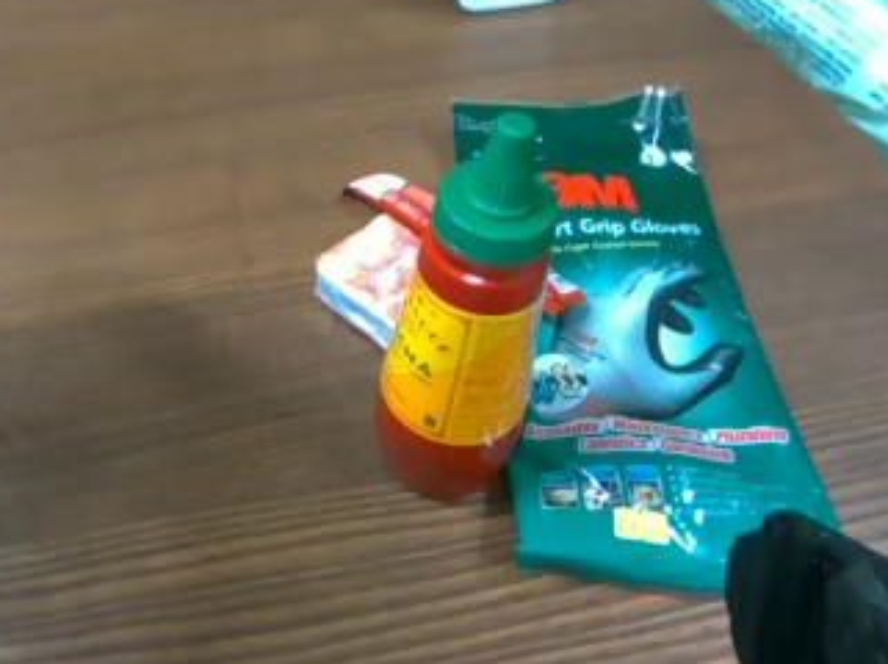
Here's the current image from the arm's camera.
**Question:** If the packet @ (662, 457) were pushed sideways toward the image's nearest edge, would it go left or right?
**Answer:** Right

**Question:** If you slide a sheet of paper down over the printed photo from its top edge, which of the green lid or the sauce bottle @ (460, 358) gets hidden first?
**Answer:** The green lid

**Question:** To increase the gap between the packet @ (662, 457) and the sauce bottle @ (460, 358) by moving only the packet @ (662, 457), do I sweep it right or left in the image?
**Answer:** Right

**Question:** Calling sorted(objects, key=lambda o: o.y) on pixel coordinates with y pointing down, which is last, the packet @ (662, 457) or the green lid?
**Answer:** The packet

